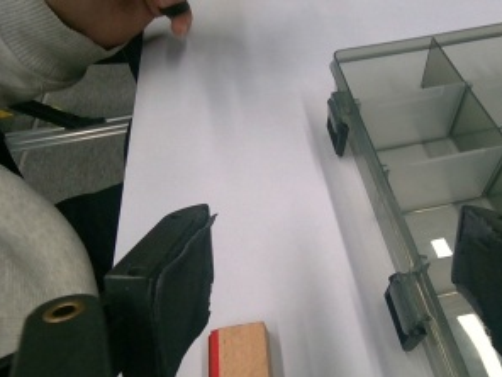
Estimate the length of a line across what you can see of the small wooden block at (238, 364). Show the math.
Physical size ≈ 2.5 cm
Endpoints: (209, 364), (270, 364)
Apparent size = 270 − 209 = 61 px
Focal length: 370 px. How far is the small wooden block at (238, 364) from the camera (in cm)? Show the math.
Depth = focal length × physical size / apparent size = 370 × 2.5 / 61 = 15.2 cm
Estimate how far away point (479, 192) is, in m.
0.20
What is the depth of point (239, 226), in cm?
20.8
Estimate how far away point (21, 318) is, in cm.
21.2
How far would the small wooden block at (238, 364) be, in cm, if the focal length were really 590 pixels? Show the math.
Depth = focal length × physical size / apparent size = 590 × 2.5 / 61 = 24.2 cm
